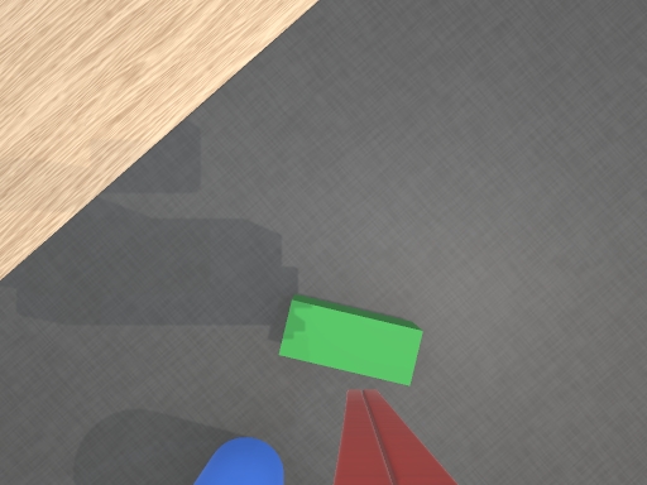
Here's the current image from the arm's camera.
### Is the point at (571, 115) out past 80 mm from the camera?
Yes

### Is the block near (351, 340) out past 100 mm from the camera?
Yes

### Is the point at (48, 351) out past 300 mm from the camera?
No

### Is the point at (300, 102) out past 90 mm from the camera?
Yes

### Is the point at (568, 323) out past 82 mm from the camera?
Yes

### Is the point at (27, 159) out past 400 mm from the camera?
Yes

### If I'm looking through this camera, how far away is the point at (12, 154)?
791 mm

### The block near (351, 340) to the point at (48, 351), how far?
182 mm

